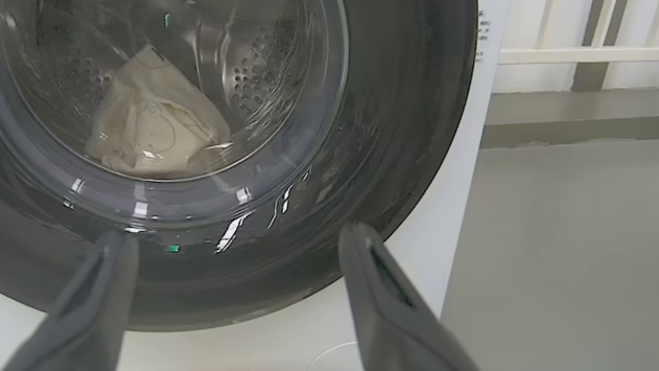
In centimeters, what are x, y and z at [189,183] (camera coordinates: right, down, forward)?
(-13.6, 0.0, 47.9)

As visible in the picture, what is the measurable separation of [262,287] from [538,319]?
549mm

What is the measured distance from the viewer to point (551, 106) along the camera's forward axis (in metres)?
1.582

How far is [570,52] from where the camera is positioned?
1505 mm

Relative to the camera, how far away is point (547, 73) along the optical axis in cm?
165.0

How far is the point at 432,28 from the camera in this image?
0.369 m

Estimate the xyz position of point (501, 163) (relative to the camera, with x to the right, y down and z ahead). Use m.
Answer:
(0.431, -0.055, 1.356)

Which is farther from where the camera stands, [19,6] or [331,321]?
[331,321]

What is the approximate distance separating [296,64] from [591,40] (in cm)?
140.4

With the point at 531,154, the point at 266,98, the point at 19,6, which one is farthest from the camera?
the point at 531,154

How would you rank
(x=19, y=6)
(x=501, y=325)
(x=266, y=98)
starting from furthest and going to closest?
1. (x=501, y=325)
2. (x=266, y=98)
3. (x=19, y=6)

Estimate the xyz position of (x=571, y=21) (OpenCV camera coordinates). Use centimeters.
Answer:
(67.6, -46.1, 149.1)

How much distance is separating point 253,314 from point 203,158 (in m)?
0.165

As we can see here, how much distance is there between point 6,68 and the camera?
0.355m

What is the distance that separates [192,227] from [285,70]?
0.162m

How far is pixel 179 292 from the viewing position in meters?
0.423

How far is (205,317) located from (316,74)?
0.758 feet

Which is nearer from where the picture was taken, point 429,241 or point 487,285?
point 429,241

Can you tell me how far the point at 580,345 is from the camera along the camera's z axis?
78.6cm

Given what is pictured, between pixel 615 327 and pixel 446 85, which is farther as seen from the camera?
pixel 615 327

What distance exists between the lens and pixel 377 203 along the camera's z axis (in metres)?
0.434

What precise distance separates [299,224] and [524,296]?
1.881 ft

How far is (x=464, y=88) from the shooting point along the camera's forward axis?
39.8cm
